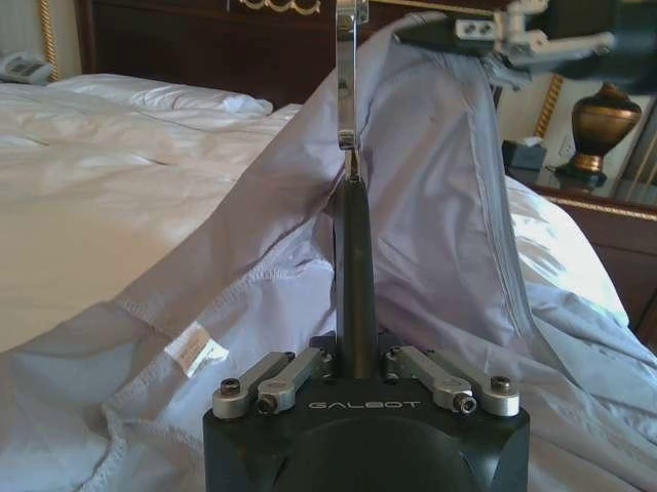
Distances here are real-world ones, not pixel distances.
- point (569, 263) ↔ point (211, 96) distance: 1.40 m
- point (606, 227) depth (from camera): 1.27 m
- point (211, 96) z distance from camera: 1.58 m
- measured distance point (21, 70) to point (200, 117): 1.32 m
